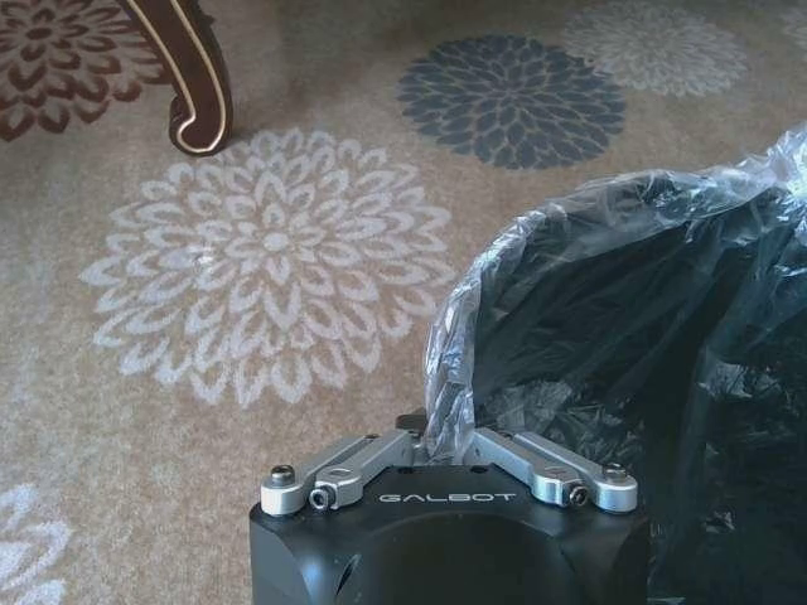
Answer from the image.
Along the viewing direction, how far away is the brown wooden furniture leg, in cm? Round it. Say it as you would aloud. sixty-seven centimetres
